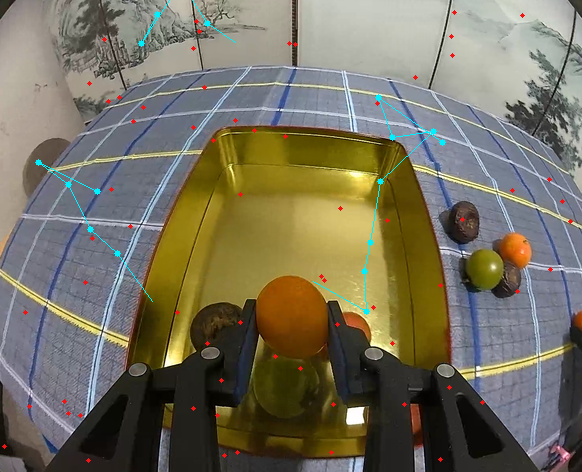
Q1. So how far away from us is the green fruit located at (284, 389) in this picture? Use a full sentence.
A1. Judging by eye, the green fruit located at (284, 389) is 11.0 cm from the camera.

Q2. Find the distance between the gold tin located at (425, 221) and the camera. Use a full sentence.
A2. The gold tin located at (425, 221) is at a depth of 15.4 cm.

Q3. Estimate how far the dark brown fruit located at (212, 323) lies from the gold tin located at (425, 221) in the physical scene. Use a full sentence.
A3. The gold tin located at (425, 221) and the dark brown fruit located at (212, 323) are 15.7 cm apart.

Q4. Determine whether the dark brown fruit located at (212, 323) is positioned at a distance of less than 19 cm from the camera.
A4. Yes

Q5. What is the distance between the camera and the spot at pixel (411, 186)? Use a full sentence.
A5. The estimated depth of the spot at pixel (411, 186) from the camera is 17.8 cm.

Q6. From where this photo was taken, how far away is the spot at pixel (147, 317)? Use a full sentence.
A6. From the lens, the spot at pixel (147, 317) is about 12.7 cm away.

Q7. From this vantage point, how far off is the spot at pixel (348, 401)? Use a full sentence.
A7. From the lens, the spot at pixel (348, 401) is about 6.3 cm away.

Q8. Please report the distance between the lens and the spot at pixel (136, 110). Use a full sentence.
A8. The spot at pixel (136, 110) is at a depth of 36.3 cm.

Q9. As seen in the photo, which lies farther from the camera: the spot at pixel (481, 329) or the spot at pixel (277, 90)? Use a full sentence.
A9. Of the spot at pixel (481, 329) and the spot at pixel (277, 90), the camera is farther from the spot at pixel (277, 90).

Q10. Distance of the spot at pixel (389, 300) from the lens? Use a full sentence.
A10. The spot at pixel (389, 300) is at a depth of 16.7 cm.

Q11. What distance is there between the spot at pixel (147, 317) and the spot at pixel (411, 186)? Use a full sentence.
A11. The 3D distance between the spot at pixel (147, 317) and the spot at pixel (411, 186) comes to 21.4 cm.

